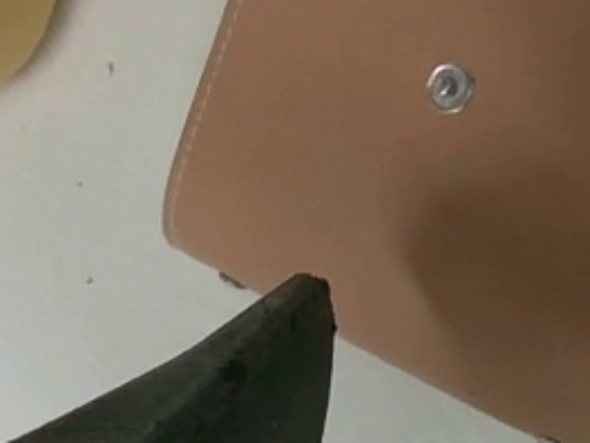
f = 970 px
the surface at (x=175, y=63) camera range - 22.2 centimeters
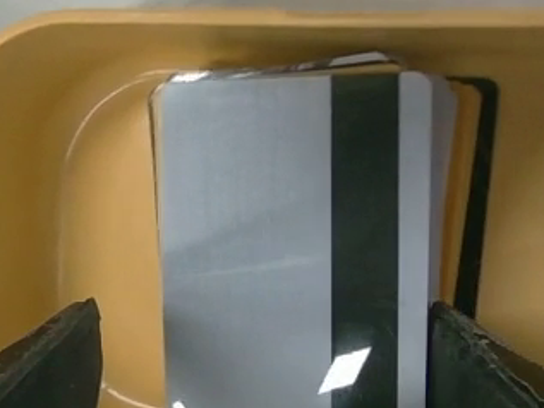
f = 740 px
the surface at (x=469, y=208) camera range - 15.8 centimeters
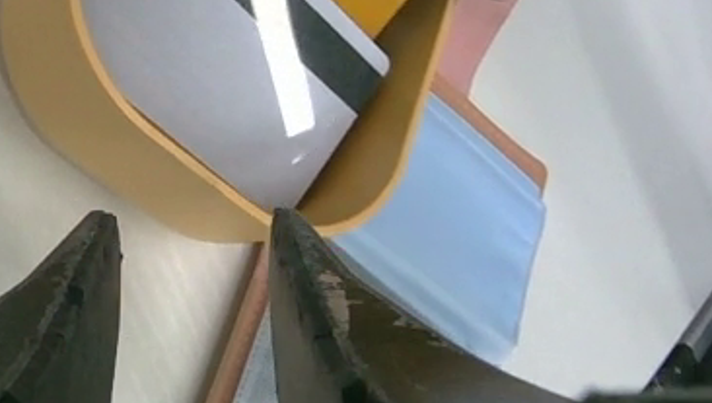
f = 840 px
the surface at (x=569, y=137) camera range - 35.6 centimeters
